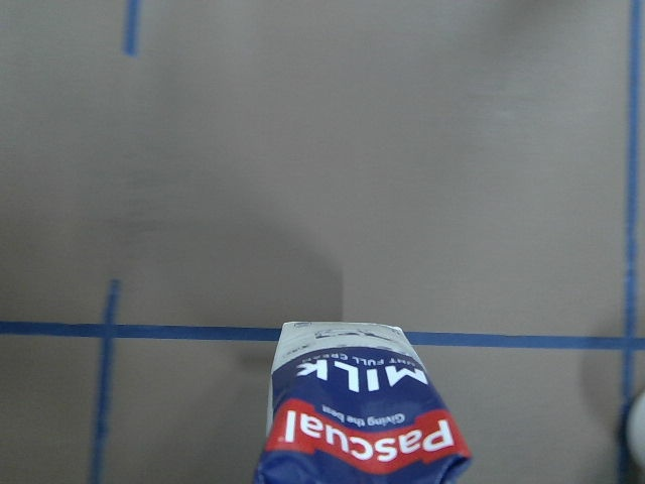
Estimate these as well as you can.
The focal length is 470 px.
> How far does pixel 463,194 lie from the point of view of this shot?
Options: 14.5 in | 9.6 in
14.5 in
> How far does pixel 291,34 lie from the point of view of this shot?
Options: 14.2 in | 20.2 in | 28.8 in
14.2 in
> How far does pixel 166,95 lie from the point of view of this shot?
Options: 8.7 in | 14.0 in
14.0 in
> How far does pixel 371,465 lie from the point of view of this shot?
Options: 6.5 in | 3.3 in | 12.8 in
6.5 in
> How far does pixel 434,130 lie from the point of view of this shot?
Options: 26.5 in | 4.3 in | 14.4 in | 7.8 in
14.4 in
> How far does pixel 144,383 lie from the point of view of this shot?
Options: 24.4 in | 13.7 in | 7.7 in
13.7 in
